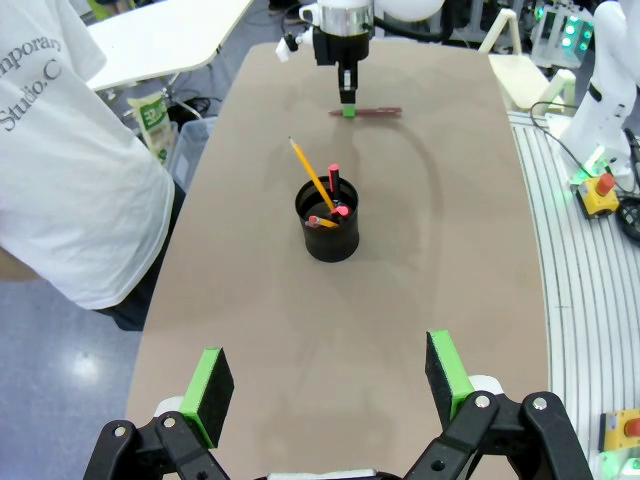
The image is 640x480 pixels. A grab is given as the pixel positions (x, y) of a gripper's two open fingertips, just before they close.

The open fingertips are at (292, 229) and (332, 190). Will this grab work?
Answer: Yes

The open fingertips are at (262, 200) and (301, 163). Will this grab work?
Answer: No

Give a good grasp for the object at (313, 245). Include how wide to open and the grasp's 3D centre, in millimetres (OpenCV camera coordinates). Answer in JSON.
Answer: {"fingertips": [[293, 225], [330, 190]], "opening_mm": 71, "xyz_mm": [-13, -52, 470]}

